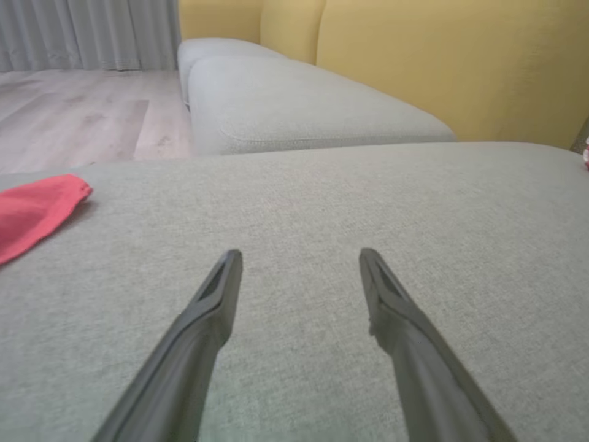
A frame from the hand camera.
[INFO] point (299, 140) distance from lens: 0.56 metres
[INFO] point (343, 334) camera range: 0.15 metres
[INFO] camera-to-mustard-yellow padded backrest located at (458, 68) distance: 0.73 metres
[INFO] point (17, 420) range from camera: 0.11 metres
[INFO] point (300, 298) compared to point (67, 417), nearer: point (67, 417)
